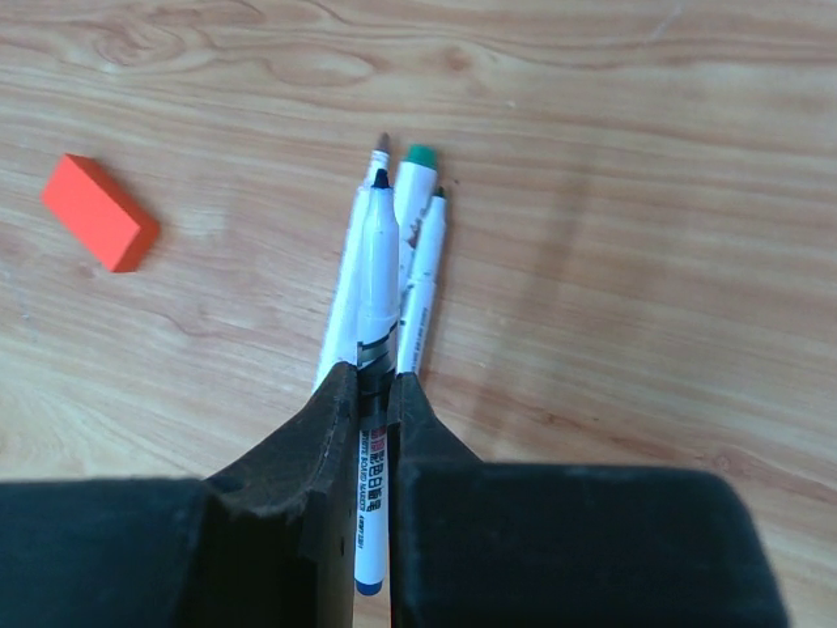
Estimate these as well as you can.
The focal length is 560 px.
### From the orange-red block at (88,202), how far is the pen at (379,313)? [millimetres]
167 mm

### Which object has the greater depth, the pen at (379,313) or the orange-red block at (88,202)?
The orange-red block

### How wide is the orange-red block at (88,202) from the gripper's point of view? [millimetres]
27 mm

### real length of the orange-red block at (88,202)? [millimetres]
53 mm

